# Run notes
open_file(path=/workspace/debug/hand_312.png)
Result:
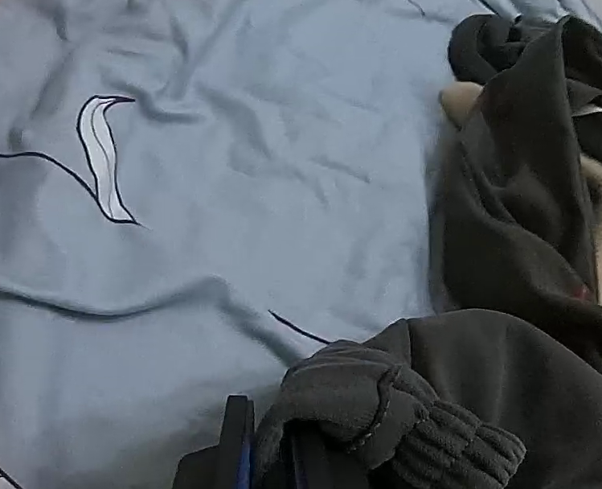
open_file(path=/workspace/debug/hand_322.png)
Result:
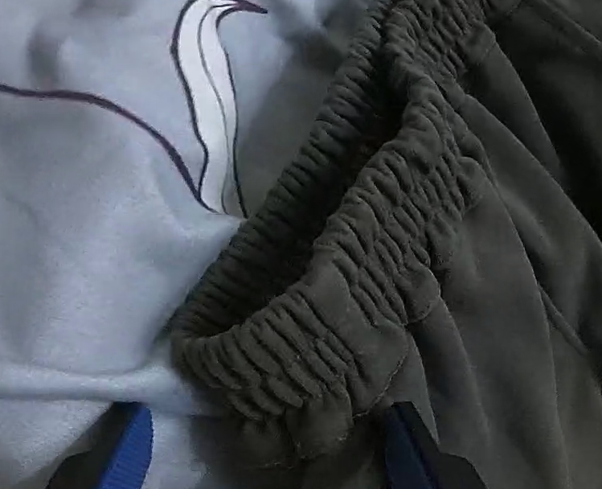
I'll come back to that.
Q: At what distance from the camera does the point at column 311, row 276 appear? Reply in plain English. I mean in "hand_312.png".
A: The point at column 311, row 276 sits about 11.9 inches away.
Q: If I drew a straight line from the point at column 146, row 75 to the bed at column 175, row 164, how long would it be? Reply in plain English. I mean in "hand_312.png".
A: Around 2.5 inches.
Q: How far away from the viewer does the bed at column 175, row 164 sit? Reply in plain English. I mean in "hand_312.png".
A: Maybe 11.4 inches.
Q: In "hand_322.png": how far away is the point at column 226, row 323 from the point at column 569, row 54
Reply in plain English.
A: Around 6.1 inches.
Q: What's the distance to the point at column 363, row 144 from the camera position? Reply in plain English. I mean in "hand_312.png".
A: 14.6 inches, roughly.
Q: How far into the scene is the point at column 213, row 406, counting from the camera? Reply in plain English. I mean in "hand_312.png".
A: That's 9.3 inches.
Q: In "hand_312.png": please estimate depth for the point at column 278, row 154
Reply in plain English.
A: Approximately 13.1 inches.
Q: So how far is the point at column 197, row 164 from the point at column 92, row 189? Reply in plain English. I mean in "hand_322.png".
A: 1.2 inches or so.
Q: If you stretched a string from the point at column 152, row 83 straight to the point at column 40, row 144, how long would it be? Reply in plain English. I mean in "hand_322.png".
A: They're about 1.4 inches apart.
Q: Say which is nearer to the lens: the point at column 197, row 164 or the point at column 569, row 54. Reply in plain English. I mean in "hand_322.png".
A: The point at column 197, row 164 is the nearer one.
